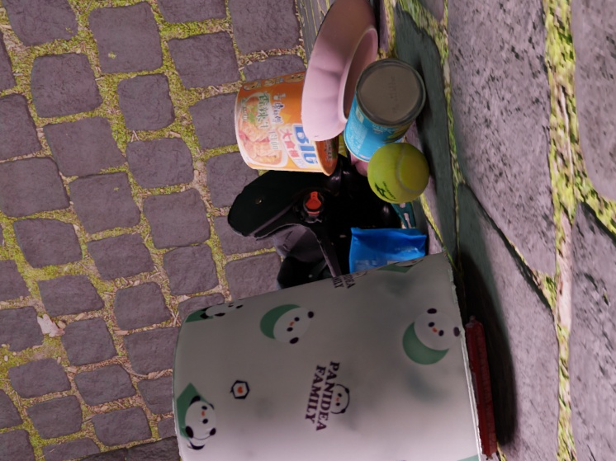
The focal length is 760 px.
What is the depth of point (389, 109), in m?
0.80
